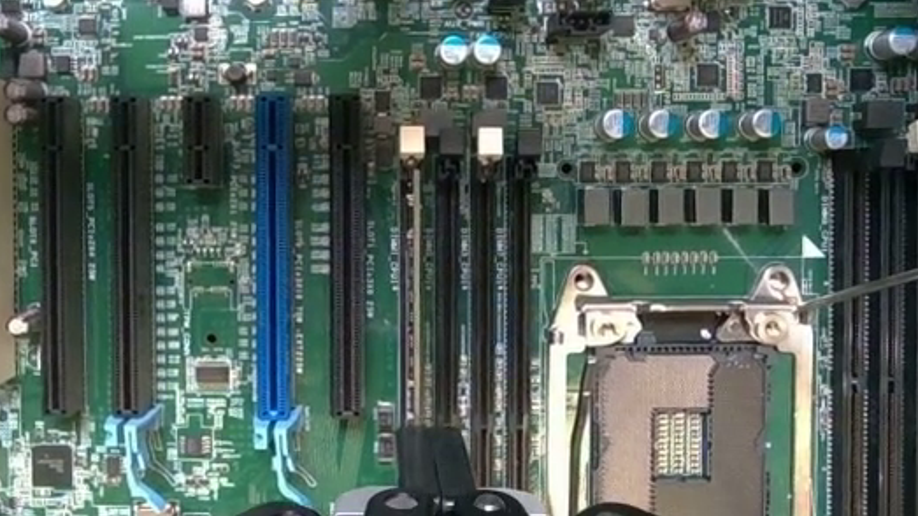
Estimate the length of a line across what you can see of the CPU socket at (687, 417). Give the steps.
Physical size ≈ 7.7 cm
Opposite edges: (546, 417), (811, 417)
Size in pixels = 811 − 546 = 265 px
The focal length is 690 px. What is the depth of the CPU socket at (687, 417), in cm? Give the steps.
Distance = focal length × physical size ÷ size in pixels = 690 × 7.7 ÷ 265 = 20.0 cm
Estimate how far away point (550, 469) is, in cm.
19.8
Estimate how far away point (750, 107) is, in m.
0.198
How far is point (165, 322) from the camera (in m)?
0.201
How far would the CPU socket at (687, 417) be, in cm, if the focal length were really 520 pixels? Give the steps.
Distance = focal length × physical size ÷ size in pixels = 520 × 7.7 ÷ 265 = 15.1 cm
